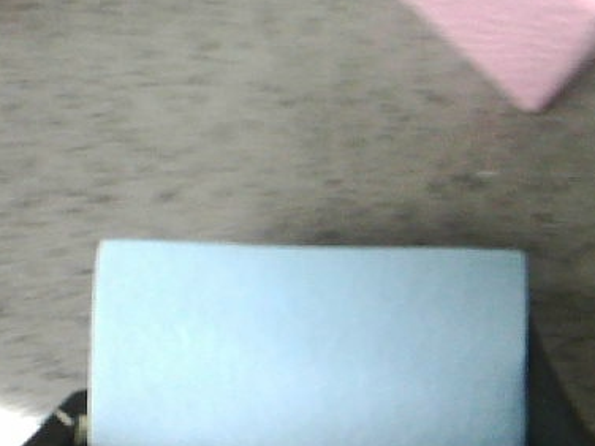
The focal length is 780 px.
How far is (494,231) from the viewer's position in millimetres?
195

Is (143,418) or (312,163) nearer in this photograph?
(143,418)

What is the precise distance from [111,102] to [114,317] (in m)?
0.113

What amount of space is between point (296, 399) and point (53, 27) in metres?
0.146

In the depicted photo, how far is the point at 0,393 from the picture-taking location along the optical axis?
19.6cm

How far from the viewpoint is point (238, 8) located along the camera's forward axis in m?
0.209

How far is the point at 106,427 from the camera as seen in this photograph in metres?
0.105

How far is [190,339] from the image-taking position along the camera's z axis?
0.107 m

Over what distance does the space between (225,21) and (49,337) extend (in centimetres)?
9.5

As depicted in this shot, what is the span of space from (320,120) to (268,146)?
1.5 centimetres

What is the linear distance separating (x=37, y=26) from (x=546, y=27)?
133mm

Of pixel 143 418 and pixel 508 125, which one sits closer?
pixel 143 418

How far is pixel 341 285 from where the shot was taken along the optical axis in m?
0.106

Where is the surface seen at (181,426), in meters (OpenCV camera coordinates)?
(-0.016, 0.028, 0.106)

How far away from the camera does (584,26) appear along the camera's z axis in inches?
5.78

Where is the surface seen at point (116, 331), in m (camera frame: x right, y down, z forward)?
(-0.025, 0.015, 0.107)

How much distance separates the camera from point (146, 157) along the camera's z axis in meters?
0.204

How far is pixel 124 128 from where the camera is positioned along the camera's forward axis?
0.206 m

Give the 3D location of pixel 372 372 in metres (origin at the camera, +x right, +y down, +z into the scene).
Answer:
(0.010, 0.020, 0.106)

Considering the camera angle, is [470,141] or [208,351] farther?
[470,141]
